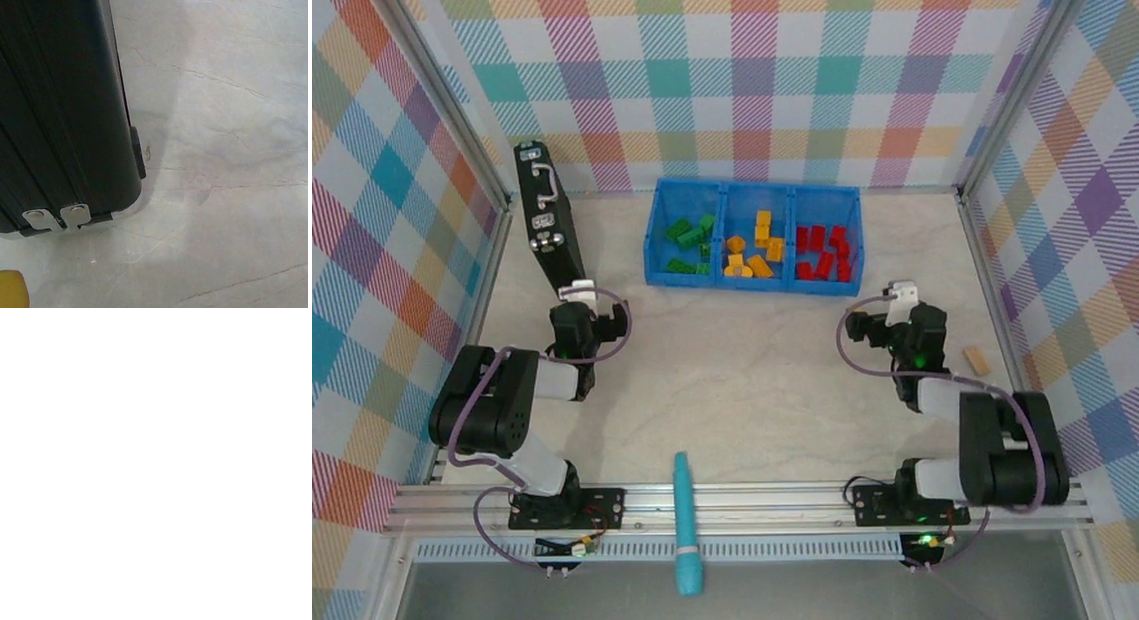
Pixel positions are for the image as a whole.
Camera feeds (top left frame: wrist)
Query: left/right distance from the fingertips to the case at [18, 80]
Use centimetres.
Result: Something like 4.8cm left.
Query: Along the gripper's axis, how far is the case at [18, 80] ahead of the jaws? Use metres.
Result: The case at [18, 80] is 0.022m ahead.
